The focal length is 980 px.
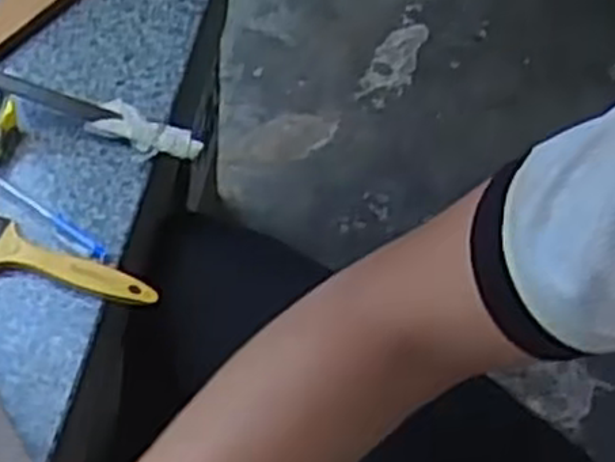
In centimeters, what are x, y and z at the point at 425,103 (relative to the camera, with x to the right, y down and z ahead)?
(19.1, -20.8, 163.2)

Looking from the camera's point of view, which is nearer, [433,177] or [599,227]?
[599,227]

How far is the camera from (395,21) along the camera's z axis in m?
1.826

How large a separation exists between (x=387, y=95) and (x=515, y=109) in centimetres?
20.7

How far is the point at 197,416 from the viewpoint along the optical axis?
466 millimetres

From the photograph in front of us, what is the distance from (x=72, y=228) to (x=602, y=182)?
392 millimetres

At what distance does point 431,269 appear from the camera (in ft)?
1.537

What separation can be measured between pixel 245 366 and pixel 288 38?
4.405 feet

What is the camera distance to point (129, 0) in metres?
0.811

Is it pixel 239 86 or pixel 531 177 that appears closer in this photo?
pixel 531 177

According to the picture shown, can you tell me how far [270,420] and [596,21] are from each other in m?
1.506

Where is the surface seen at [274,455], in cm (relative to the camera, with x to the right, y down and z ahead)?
(-1.6, 10.7, 46.9)

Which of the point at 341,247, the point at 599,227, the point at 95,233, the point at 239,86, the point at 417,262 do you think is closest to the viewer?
the point at 599,227

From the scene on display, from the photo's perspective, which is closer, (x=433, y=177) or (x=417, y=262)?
(x=417, y=262)

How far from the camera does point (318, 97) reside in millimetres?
1636

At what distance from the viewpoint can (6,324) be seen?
0.618m

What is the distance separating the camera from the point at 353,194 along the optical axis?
149.5 cm

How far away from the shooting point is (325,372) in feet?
1.538

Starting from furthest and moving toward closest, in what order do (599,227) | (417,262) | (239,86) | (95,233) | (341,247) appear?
(239,86)
(341,247)
(95,233)
(417,262)
(599,227)

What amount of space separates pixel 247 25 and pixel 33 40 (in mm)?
984

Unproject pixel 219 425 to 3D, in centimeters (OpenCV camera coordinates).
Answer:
(-4.2, 9.2, 46.4)

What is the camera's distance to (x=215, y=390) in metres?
0.470

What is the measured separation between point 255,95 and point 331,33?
0.230 m
